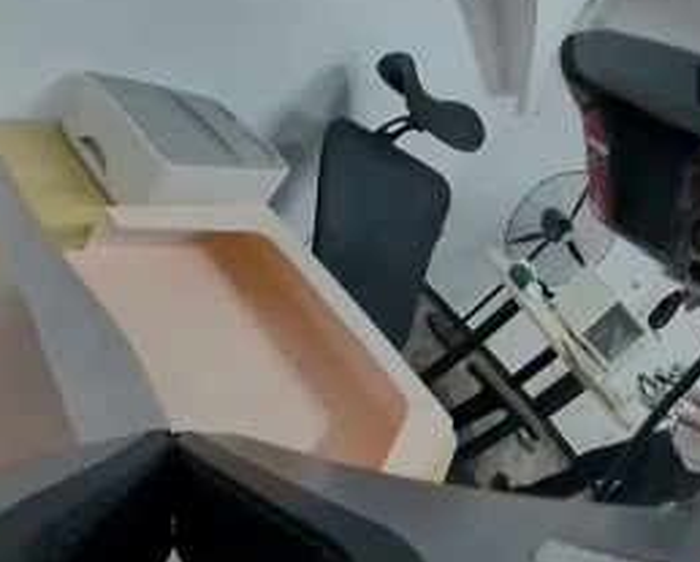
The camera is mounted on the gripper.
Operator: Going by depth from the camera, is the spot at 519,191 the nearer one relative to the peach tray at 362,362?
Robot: no
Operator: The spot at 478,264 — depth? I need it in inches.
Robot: Roughly 138 in.
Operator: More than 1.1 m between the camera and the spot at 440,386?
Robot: yes
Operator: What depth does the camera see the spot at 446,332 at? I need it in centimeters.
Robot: Maybe 319 cm.
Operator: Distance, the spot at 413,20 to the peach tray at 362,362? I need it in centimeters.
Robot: I get 95 cm.
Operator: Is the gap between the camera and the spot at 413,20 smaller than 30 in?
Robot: no
